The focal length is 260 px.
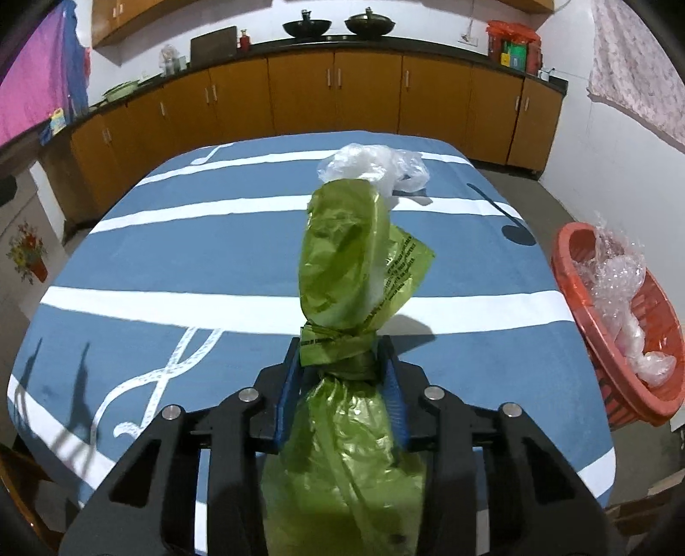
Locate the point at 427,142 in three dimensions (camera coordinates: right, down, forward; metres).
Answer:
(0.142, -0.233, 0.388)

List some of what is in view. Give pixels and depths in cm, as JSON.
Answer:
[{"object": "blue striped table", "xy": [240, 342], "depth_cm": 14.1}, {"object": "knotted green plastic bag", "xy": [343, 355], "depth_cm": 10.0}]

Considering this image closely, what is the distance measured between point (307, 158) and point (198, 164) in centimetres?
19.1

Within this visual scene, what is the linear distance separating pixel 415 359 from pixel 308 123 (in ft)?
5.184

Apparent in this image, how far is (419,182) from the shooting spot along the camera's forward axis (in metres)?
0.235

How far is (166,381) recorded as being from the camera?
0.120 metres

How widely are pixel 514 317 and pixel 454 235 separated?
0.291 feet

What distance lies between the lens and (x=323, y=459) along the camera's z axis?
8.0 cm

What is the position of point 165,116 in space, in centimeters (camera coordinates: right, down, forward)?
(-118.7, -108.8, 121.5)

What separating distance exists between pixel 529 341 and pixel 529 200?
5.309 ft

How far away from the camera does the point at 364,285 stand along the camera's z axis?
92 mm

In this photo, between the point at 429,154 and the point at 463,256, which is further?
the point at 429,154

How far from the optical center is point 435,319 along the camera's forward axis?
0.151m

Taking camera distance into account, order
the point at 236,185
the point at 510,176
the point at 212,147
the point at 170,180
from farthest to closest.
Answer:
the point at 510,176, the point at 212,147, the point at 170,180, the point at 236,185

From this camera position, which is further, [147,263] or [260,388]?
[147,263]

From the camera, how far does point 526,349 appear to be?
0.429 ft

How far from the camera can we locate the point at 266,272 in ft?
0.592

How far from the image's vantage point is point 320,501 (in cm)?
6.8
